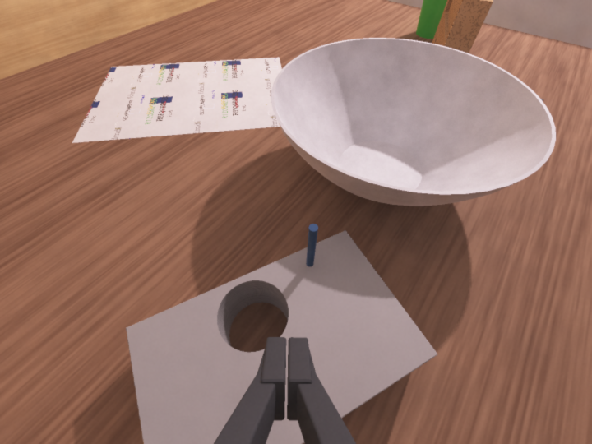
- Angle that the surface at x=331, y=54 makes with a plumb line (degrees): 20
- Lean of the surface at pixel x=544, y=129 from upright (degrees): 19
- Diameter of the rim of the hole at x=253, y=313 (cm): 4.9
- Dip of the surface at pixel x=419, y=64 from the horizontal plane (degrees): 60
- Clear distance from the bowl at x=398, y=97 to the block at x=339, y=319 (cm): 3.3
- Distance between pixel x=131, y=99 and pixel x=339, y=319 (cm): 45.2
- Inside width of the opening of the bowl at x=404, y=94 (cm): 24.9
